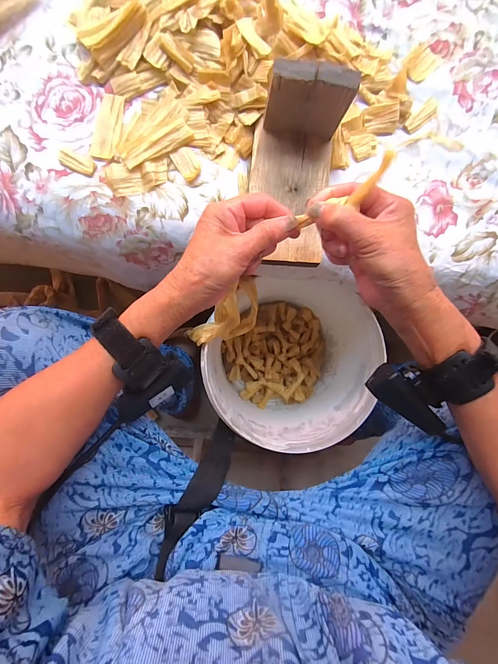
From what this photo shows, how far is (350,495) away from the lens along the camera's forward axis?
1.025ft

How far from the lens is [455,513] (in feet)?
0.939

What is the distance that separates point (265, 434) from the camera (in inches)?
18.88

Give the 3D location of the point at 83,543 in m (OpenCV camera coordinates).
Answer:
(-0.143, 0.182, 0.269)

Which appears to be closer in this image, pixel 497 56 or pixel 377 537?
pixel 377 537

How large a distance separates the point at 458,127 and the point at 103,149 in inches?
15.51

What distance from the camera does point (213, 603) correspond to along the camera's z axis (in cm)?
20.5

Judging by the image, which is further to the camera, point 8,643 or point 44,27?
point 44,27

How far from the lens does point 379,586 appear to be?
277 mm

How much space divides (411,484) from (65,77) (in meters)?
0.550

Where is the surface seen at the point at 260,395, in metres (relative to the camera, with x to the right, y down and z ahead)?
(0.023, 0.134, 0.655)

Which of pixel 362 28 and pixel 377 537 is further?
pixel 362 28

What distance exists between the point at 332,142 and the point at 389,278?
20.1 cm

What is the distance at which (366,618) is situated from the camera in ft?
0.674

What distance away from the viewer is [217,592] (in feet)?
0.705

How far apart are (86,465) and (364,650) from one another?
238 millimetres

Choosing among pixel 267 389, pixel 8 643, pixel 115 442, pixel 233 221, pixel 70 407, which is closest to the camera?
pixel 8 643

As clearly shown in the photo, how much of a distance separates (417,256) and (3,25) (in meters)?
0.492

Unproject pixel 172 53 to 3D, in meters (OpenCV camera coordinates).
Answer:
(-0.080, -0.292, 0.328)

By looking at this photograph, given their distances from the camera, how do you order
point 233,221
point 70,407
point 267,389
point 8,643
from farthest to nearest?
point 267,389 → point 233,221 → point 70,407 → point 8,643

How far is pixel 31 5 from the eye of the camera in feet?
1.119

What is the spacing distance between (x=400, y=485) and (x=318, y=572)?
0.111m

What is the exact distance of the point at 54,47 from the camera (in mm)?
336
